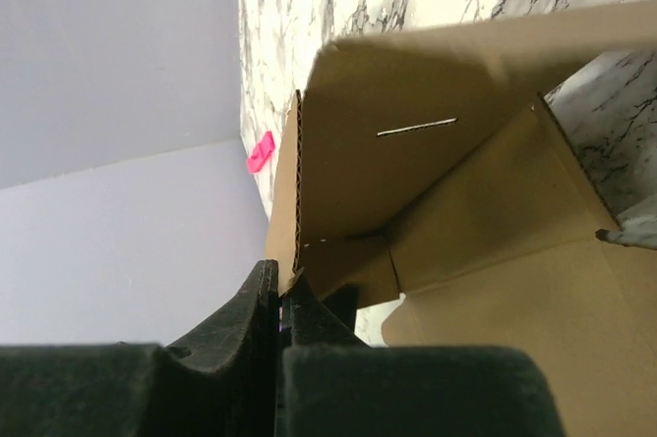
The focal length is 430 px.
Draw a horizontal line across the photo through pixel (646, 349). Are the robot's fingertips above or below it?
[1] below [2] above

2

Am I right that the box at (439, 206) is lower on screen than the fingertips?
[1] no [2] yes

1

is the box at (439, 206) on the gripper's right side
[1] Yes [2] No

1

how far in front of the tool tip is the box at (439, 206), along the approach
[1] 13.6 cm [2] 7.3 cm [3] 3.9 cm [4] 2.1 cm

2

